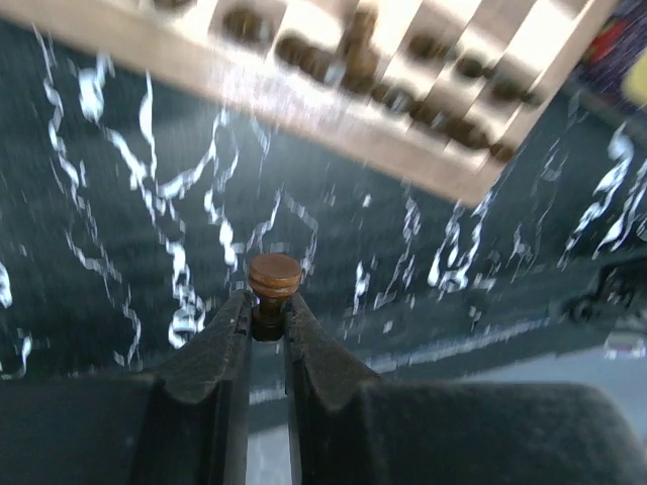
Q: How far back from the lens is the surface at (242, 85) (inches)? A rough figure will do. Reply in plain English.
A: The z-distance from the camera to the surface at (242, 85) is 8 inches.
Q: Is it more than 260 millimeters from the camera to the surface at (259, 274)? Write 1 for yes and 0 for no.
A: 0
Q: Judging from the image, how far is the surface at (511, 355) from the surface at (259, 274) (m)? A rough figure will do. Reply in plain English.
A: The surface at (511, 355) and the surface at (259, 274) sit about 0.41 meters from each other.
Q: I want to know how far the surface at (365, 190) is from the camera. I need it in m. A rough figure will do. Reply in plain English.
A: From the viewpoint of this photo, the surface at (365, 190) is 0.30 meters away.
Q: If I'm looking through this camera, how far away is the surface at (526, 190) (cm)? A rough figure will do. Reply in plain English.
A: The camera is separated from the surface at (526, 190) by 35 centimeters.
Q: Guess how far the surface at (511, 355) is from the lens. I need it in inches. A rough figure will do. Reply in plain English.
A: From where the picture was taken, the surface at (511, 355) is about 18 inches away.
